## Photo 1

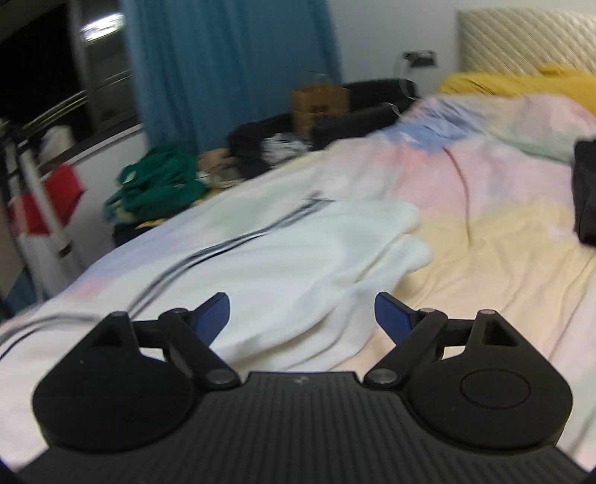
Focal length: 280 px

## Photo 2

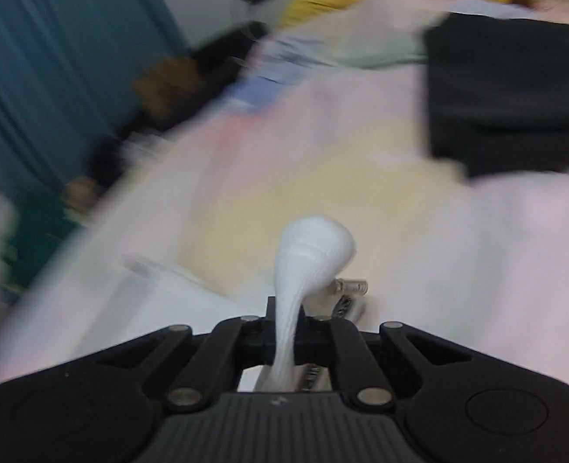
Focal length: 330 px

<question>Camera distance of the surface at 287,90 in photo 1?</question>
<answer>Around 1.72 m.</answer>
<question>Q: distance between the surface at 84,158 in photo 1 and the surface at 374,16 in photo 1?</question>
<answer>Around 1.95 m.</answer>
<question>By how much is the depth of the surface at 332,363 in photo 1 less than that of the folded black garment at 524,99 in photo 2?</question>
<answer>0.05 m.</answer>
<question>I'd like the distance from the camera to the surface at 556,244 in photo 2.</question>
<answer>Around 0.19 m.</answer>
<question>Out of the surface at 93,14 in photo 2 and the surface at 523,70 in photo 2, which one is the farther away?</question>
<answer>The surface at 93,14 in photo 2.</answer>
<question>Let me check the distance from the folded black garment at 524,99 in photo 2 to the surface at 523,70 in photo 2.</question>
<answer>Around 0.06 m.</answer>
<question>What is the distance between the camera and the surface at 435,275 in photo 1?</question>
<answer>Around 0.28 m.</answer>
